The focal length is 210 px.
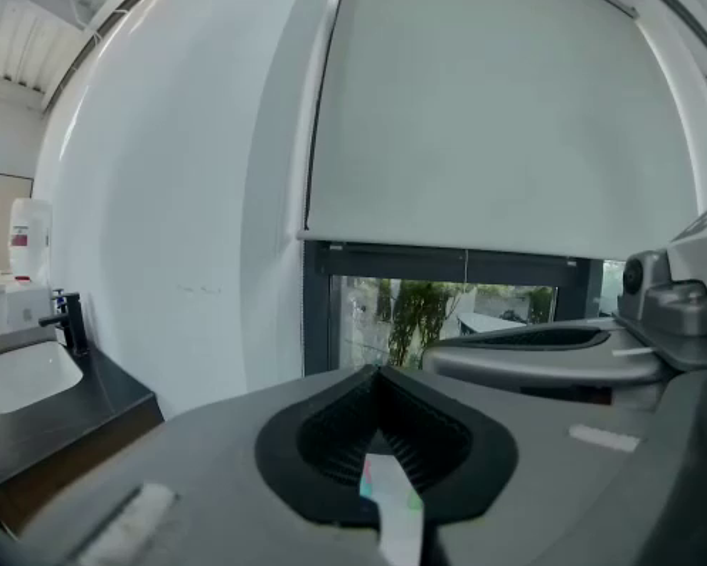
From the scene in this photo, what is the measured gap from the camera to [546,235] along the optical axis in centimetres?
37.3

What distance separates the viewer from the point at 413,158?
15.77 inches

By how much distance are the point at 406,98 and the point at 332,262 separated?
0.44m

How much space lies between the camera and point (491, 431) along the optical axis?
0.05 m

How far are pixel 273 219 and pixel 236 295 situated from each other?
0.15 meters

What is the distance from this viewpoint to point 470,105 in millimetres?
352

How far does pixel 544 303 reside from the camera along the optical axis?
0.55m

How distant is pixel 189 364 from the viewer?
353 millimetres

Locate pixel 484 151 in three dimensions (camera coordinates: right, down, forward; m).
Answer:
(0.284, -0.287, 0.369)

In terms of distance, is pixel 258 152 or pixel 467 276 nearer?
pixel 258 152

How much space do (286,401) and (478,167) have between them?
51.4cm

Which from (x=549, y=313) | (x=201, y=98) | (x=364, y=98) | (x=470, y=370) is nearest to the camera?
(x=470, y=370)

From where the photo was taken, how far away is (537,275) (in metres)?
0.45

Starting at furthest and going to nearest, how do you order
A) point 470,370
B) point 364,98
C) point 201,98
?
point 364,98 → point 201,98 → point 470,370

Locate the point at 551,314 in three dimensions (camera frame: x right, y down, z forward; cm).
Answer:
(64.0, 11.9, 53.8)

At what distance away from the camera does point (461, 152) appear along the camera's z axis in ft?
1.24

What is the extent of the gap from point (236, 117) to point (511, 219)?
1.858 ft

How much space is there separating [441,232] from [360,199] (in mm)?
187

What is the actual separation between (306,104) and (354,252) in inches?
14.97

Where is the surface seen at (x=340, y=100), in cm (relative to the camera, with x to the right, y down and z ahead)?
(-3.9, -42.7, 40.4)

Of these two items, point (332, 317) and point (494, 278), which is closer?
point (494, 278)

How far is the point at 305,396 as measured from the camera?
7.9 cm

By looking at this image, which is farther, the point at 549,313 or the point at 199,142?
the point at 549,313
